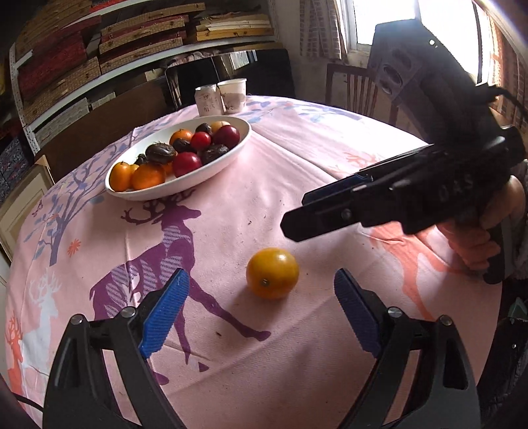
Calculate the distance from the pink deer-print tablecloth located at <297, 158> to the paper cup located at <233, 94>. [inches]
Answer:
11.6in
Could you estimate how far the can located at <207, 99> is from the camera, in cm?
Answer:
41.7cm
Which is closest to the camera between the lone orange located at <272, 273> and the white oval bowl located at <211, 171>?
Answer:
the lone orange
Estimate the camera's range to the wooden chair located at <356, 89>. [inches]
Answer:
27.9in
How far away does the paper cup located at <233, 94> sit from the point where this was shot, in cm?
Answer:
43.0cm
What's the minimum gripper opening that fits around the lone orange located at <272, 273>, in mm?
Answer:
36mm
